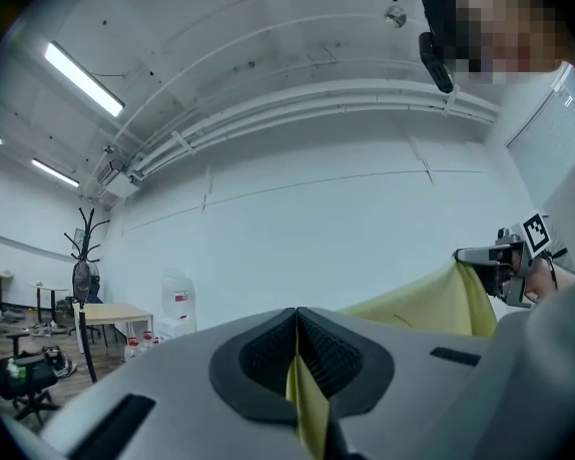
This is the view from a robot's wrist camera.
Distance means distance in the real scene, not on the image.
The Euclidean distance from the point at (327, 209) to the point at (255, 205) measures 0.70 metres.
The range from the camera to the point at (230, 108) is 1.15 metres.
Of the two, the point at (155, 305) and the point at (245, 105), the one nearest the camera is the point at (245, 105).
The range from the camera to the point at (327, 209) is 1.30 metres.
